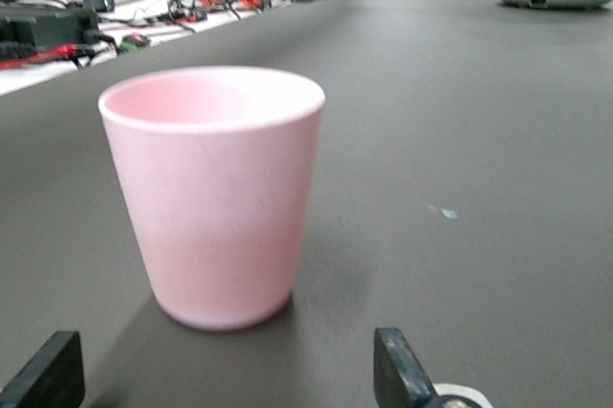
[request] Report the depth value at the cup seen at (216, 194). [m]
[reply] About 0.153 m
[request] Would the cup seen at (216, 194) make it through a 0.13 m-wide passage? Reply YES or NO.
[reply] YES
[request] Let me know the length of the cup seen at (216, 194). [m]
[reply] About 0.103 m
